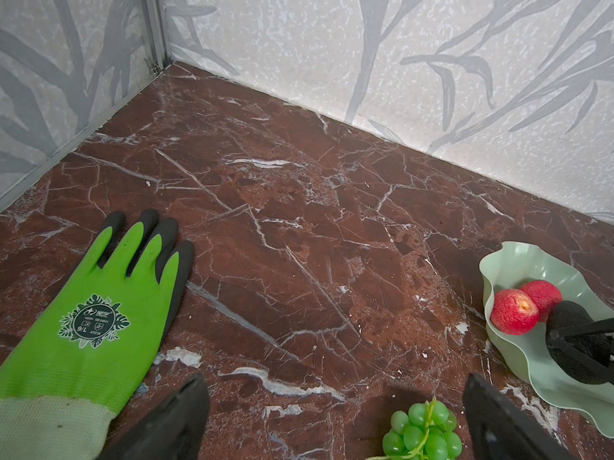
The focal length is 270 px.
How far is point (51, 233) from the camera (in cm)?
27.6
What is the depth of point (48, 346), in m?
0.21
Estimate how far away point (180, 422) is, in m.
0.08
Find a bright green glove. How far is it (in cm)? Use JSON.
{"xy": [67, 379], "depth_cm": 20.8}
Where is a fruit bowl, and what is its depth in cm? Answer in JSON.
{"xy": [610, 408], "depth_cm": 30.1}
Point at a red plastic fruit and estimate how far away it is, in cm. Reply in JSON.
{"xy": [515, 315], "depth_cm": 34.5}
